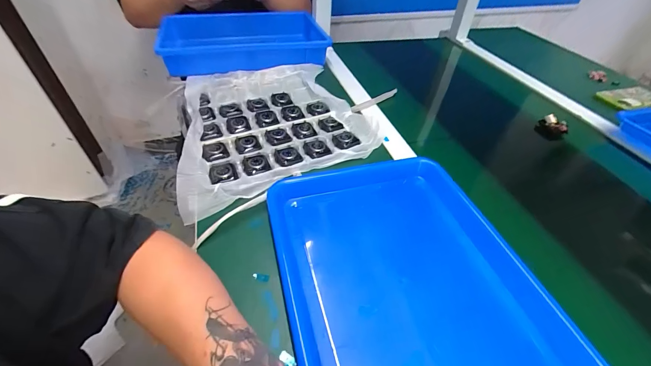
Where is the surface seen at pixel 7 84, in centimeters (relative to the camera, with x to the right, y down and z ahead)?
(-98.7, -30.6, 92.6)

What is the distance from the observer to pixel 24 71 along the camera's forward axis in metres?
0.951

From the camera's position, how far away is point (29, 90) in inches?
38.18

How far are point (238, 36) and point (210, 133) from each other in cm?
47.0

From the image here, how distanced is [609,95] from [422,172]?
53.7 cm

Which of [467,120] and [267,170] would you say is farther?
[467,120]

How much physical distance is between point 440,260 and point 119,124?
5.291 feet

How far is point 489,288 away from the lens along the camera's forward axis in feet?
1.124

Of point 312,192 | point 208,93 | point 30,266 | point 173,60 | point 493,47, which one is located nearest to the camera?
point 30,266

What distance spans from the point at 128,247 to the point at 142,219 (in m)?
0.031

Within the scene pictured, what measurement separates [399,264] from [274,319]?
0.185 m

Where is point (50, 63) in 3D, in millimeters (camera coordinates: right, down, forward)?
(-977, -424, 1060)

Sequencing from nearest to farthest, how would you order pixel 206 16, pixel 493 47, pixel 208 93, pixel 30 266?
pixel 30 266 → pixel 208 93 → pixel 206 16 → pixel 493 47

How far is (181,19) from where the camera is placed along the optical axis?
0.837 meters

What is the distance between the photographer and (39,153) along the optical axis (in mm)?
1028

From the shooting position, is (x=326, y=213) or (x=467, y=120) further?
(x=467, y=120)

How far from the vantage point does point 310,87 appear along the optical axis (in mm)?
605

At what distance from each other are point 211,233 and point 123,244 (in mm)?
100

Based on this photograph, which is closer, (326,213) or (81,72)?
(326,213)

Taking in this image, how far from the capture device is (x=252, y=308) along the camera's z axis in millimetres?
308

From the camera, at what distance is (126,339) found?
922 millimetres

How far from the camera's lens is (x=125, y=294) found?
273 millimetres

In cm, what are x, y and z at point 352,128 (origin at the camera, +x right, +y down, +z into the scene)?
(4.6, -9.5, 51.9)
